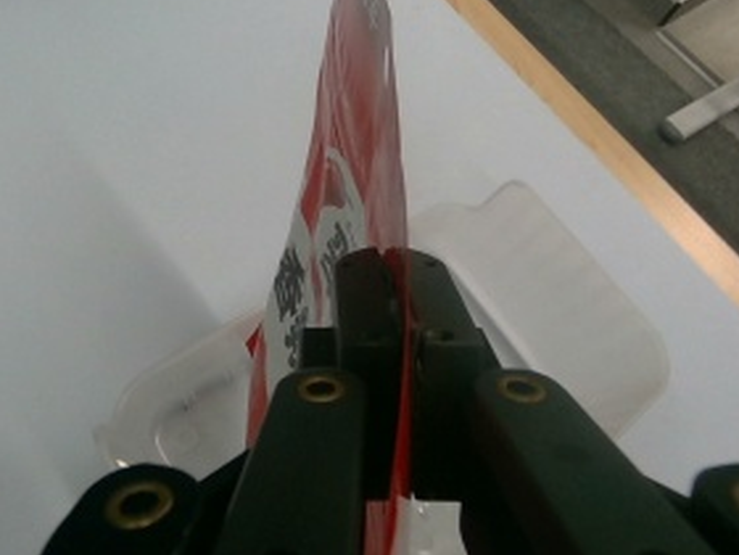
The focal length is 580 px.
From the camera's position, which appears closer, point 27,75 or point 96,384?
point 96,384

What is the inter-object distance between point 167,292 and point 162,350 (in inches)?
1.39

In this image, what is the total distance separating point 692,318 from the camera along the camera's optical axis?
1.406 feet

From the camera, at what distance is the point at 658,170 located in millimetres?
1417

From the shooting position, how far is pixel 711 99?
4.918 ft

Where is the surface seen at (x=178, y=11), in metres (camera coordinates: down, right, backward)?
(-0.200, -0.144, -0.419)

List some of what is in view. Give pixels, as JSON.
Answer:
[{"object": "clear plastic container", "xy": [555, 305]}]

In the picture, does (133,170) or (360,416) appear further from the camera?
(133,170)

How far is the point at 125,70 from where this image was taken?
38.8 cm

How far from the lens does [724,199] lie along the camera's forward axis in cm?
142.7

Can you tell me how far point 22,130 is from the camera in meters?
0.350

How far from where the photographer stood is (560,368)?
0.367 m

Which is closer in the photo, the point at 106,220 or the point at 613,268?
the point at 106,220

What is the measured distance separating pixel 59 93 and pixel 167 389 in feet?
0.718

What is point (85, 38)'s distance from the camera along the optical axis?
390 mm

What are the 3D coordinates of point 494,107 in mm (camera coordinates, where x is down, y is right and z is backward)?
(-136, 99, -459)

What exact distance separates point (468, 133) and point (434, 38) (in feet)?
0.314

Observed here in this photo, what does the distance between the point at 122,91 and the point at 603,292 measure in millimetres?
336
